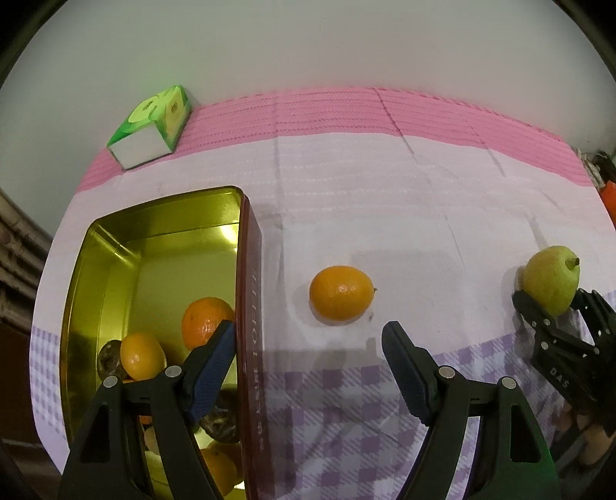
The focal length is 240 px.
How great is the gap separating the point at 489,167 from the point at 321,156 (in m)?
0.221

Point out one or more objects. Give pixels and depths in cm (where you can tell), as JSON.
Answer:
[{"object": "green tissue box", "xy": [151, 127], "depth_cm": 21.5}, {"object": "toffee tin", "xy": [252, 307]}, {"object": "loose orange", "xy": [342, 292], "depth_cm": 13.6}]

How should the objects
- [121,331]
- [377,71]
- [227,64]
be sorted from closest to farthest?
[121,331], [227,64], [377,71]

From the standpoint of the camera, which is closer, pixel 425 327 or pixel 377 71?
pixel 425 327

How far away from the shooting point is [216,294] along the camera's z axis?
0.556ft

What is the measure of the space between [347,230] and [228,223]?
99 millimetres

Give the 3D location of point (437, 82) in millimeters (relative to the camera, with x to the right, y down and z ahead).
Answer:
(221, -305, 272)

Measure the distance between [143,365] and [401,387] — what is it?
15.3cm

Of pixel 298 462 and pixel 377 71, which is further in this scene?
pixel 377 71

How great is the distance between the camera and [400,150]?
0.757 ft

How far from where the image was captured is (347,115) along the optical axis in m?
0.266

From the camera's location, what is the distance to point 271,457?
0.115 metres

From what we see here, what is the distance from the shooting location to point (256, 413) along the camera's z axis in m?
0.108

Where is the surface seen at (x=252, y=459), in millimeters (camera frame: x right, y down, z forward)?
(-28, 100, 85)

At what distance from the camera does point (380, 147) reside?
0.233 m

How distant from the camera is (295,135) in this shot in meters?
0.248

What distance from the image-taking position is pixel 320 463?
0.113 m

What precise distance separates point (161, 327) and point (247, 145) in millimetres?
213
